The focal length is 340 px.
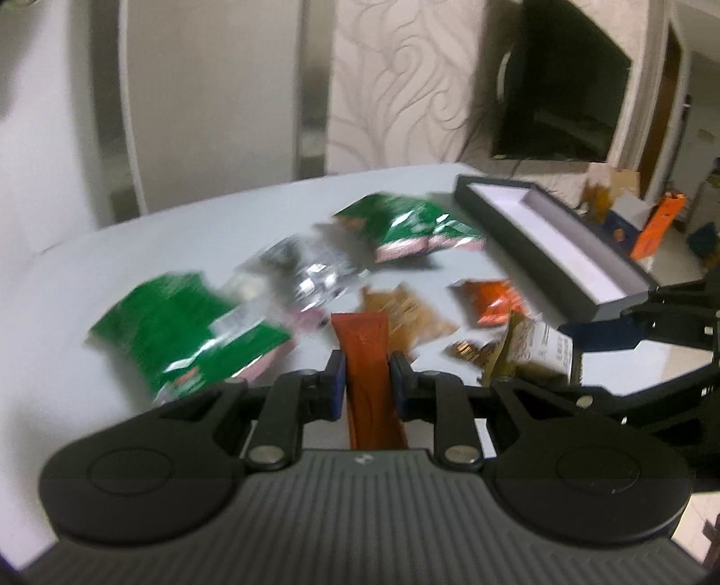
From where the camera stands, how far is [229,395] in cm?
8.1

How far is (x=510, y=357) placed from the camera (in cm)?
13.1

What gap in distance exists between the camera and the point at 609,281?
0.362 meters

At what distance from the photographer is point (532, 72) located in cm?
64.0

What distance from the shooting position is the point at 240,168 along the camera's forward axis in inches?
19.52

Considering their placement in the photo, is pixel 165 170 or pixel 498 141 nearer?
pixel 165 170

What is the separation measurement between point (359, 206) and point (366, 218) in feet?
0.068

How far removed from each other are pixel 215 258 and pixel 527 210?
1.535 ft

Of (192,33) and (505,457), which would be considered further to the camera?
(192,33)

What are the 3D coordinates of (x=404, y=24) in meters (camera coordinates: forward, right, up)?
(0.520, 0.077, 0.502)

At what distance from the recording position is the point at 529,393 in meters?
0.081

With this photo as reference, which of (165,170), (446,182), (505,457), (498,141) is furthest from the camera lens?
(498,141)

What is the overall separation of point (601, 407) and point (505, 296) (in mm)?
196

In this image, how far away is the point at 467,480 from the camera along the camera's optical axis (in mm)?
50

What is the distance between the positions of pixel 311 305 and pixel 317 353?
0.141 feet

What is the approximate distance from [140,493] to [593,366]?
1.068 ft

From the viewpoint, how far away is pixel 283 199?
436 millimetres

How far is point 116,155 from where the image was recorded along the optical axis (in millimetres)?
360

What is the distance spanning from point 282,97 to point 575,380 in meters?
0.524

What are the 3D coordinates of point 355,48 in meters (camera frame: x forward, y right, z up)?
(0.512, -0.019, 0.423)

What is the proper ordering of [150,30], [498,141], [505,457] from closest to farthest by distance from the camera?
[505,457] < [150,30] < [498,141]

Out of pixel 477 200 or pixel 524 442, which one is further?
pixel 477 200

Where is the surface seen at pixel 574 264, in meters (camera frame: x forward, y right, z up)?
(0.382, 0.278, 0.017)
